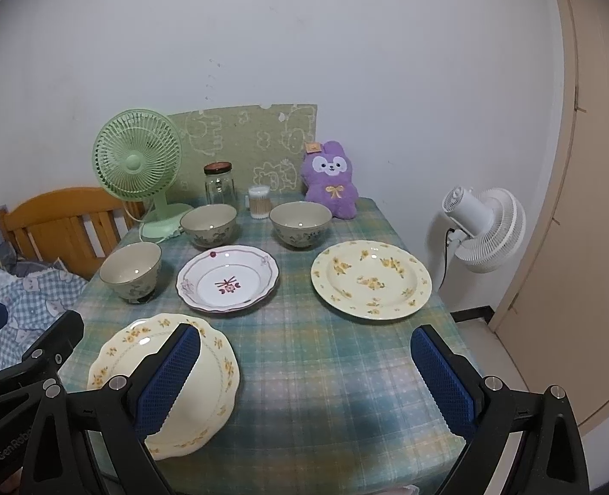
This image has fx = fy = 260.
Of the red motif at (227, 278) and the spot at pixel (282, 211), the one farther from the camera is the spot at pixel (282, 211).
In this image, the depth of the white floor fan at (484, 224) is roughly 655 millimetres.
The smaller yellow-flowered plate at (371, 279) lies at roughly 463 millimetres from the camera.
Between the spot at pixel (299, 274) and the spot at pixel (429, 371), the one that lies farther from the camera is the spot at pixel (299, 274).
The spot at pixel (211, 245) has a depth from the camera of 517 millimetres.
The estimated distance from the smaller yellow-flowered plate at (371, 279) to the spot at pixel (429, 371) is 384 millimetres.
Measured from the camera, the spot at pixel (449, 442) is 211 millimetres away.
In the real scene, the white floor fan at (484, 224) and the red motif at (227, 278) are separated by 715 millimetres, point to point.
